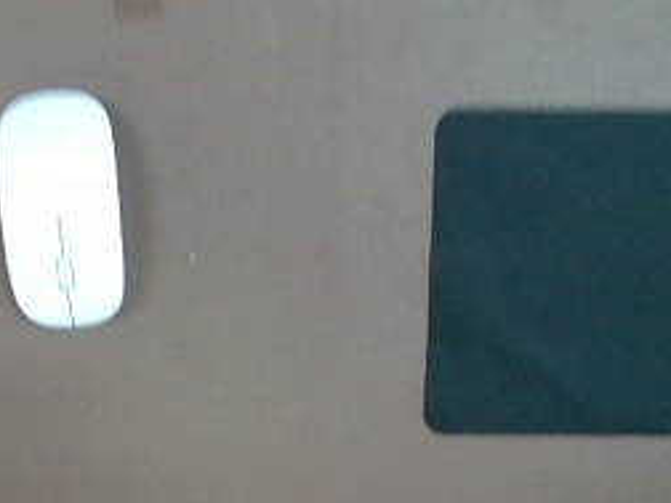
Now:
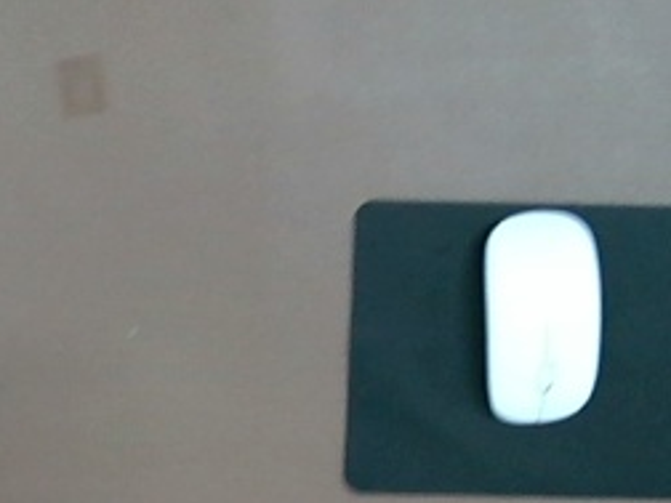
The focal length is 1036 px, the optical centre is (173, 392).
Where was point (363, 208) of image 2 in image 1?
[446, 118]
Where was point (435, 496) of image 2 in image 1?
[525, 436]
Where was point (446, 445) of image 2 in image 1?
[538, 380]
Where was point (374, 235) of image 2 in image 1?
[457, 147]
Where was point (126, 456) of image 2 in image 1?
[186, 397]
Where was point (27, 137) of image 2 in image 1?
[76, 43]
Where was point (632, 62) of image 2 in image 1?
out of view
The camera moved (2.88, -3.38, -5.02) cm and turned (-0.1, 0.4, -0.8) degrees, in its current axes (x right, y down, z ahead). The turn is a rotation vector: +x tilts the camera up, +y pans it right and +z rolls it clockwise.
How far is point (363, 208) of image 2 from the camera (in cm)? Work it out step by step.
Match in image 1: (446, 118)
Lens distortion: small
Corrected for the turn = (446, 118) rotated by (0.1, -0.4, 0.8) degrees = (442, 120)
Parallax in y = 120 - 208 = -88 px
Pixels from centre = 120 - 392 = -272 px
Depth = (focal length * move down - pixels from centre * move ahead) / parallax = (1036 * (-3.38) - (-272) * (-5.02)) / (-88) = (-3501.68 - 1365.44) / (-88) = -4867.12 / (-88) = 55.3 cm
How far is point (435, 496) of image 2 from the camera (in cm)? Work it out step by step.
Match in image 1: (525, 436)
Lens distortion: small
Corrected for the turn = (525, 436) rotated by (0.1, -0.4, 0.8) degrees = (516, 439)
Parallax in x = 516 - 435 = 81 px
Pixels from centre = 516 - 173 = 343 px
Depth = (focal length * move right - pixels from centre * move ahead) / parallax = (1036 * 2.88 - 343 * (-5.02)) / 81 = (2983.68 - (-1721.86)) / 81 = 4705.54 / 81 = 58.1 cm
